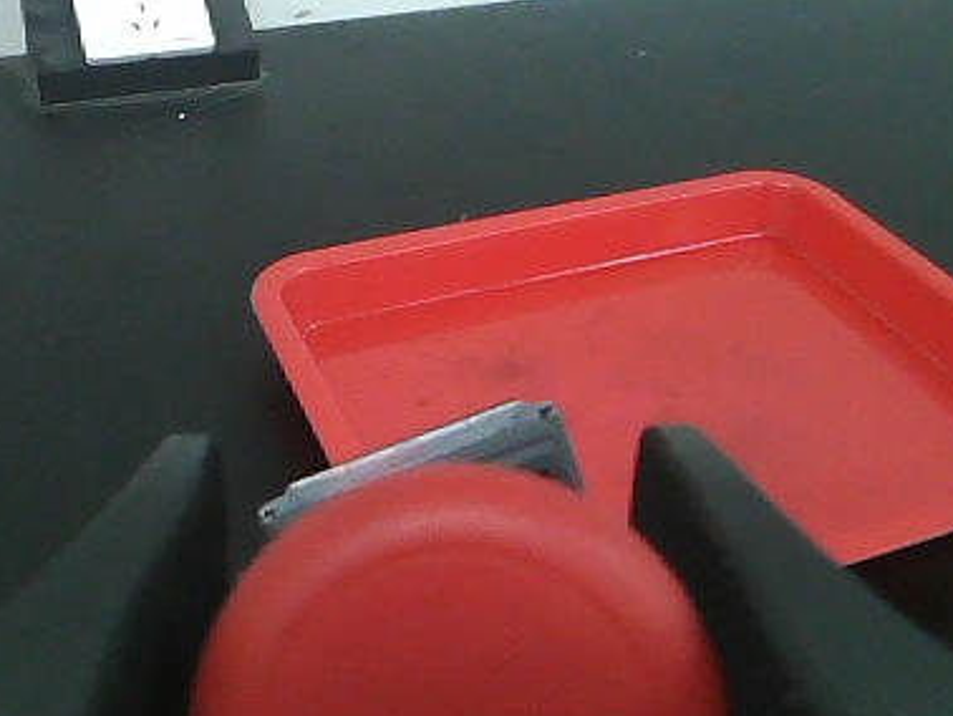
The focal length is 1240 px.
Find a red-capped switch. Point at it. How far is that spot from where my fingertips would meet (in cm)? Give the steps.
Where the fingertips would meet: pixel (442, 516), depth ≈ 12.0 cm
Red-capped switch: pixel (460, 689), depth ≈ 8.2 cm
Ahead = object depth − fingertip depth = 8.2 − 12.0 = -3.8 cm
Right of the fingertips ≈ 0.1 cm
Down from the fingertips ≈ 0.2 cm
Total distance = √(ahead² + right² + down²) = √((-3.8)² + 0.1² + 0.2²) = 3.8 cm
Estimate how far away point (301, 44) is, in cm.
92.5
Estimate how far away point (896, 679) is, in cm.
7.7
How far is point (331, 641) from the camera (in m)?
0.083
